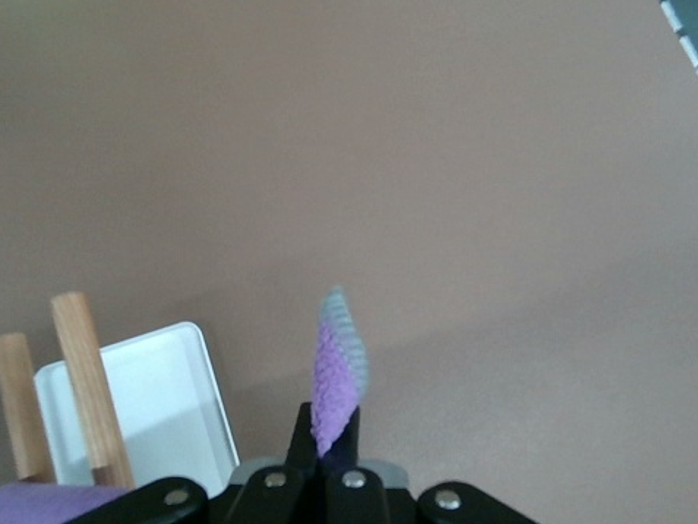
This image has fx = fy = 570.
[request] If you measured from the camera, would the point at (366, 161) or the point at (15, 393) be closer?
[reply] the point at (15, 393)
[request] If I drew a straight line from the point at (564, 486) to the point at (397, 422), how long would it be?
[reply] 122 mm
[request] whats closer to the camera the point at (328, 107) or the point at (397, 422)
[reply] the point at (397, 422)
